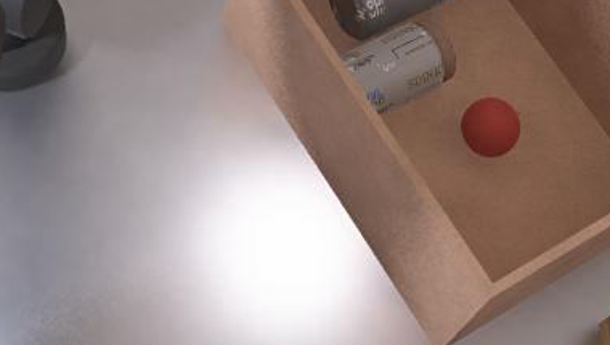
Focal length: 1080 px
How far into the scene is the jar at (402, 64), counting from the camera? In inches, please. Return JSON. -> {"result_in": 40.9}
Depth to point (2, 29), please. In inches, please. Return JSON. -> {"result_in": 28.9}
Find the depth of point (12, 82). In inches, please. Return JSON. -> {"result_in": 40.8}
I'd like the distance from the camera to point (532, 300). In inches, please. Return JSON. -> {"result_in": 40.8}
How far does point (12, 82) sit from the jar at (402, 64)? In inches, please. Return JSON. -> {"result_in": 14.5}
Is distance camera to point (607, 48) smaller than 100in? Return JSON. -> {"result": true}
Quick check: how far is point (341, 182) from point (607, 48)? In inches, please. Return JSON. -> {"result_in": 11.7}
